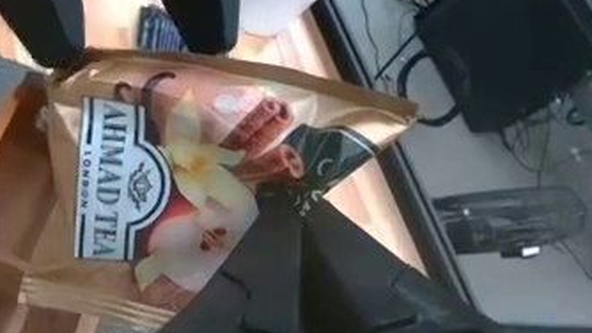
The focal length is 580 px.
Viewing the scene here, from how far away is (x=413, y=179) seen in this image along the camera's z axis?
50.3cm

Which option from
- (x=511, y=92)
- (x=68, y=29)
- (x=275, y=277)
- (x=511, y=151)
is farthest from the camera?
(x=511, y=151)

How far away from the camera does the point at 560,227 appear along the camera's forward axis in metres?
1.520

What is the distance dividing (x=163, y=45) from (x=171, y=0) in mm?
275

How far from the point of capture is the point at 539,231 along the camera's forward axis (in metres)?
1.477

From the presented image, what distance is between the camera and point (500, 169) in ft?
7.832

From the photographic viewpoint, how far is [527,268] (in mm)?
2239

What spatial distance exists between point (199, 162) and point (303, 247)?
0.032 m

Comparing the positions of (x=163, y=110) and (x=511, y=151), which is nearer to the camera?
(x=163, y=110)

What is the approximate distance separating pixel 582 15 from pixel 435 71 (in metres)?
0.559

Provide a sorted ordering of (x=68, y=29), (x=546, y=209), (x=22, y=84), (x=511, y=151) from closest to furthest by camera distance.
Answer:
1. (x=68, y=29)
2. (x=22, y=84)
3. (x=546, y=209)
4. (x=511, y=151)

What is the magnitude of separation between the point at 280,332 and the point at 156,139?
60 mm

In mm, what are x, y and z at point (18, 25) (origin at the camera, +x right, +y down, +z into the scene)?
(-51, -26, 100)

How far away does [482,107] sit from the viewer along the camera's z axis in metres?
2.310

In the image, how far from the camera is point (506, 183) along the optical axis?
7.750 ft

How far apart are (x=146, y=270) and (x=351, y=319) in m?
0.056

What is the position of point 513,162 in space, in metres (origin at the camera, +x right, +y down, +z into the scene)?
(0.887, -0.023, 2.474)

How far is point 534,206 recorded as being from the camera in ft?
4.970

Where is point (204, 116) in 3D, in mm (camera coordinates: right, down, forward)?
(-18, -10, 108)

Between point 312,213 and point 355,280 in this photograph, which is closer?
point 355,280

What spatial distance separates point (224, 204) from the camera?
112 mm

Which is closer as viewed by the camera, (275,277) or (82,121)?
(275,277)

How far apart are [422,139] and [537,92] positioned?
463 millimetres
